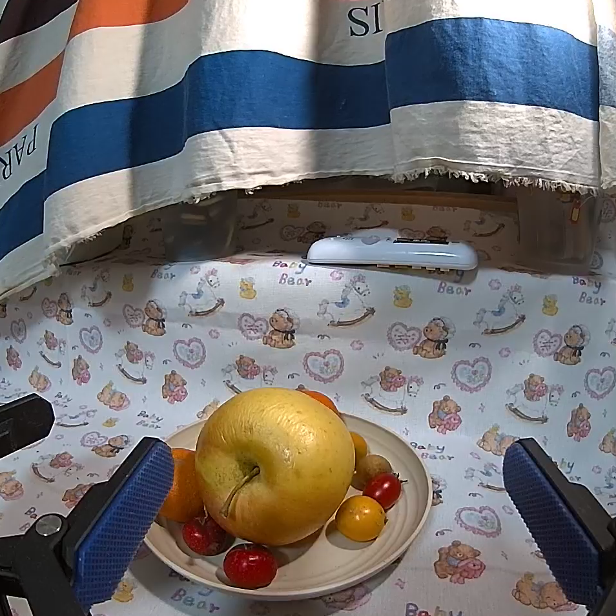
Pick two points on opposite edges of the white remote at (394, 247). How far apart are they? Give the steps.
Actual size ≈ 13.6 cm
Edge pixels: (311, 244), (475, 251)
Size in the image = √((475 − 311)² + (251 − 244)²) = 164 px
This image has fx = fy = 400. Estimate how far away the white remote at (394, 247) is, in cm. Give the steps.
Depth = focal length × actual size ÷ size in the image = 400 × 13.6 ÷ 164 = 33.2 cm
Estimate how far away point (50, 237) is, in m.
0.255
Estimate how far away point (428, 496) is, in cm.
22.0
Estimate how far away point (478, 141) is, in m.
0.231
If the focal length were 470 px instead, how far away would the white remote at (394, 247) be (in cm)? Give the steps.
Depth = focal length × actual size ÷ size in the image = 470 × 13.6 ÷ 164 = 39.0 cm
